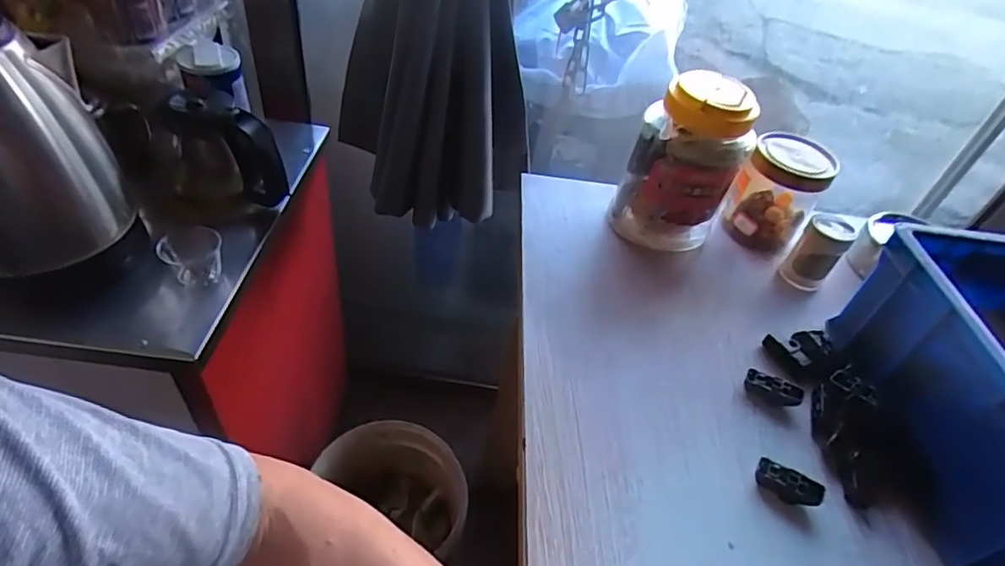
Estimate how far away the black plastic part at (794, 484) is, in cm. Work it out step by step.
Opposite edges: (756, 469), (821, 502)
Real size ~ 5.6 cm
Size in pixels = sqrt((821 - 756)**2 + (502 - 469)**2) = 73 px
Focal length ~ 550 px
Distance = focal length * real size / size in pixels = 550 * 5.6 / 73 = 42.2 cm
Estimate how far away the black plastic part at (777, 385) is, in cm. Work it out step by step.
Opposite edges: (744, 380), (802, 400)
Real size ~ 5.4 cm
Size in pixels = sqrt((802 - 744)**2 + (400 - 380)**2) = 61 px
Distance = focal length * real size / size in pixels = 550 * 5.4 / 61 = 48.7 cm
